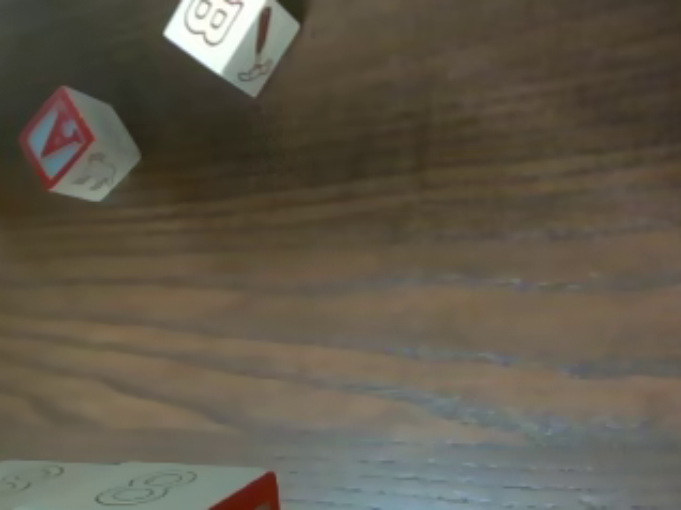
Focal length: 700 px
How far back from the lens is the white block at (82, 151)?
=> 26.3 cm
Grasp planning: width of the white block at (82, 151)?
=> 4.0 cm
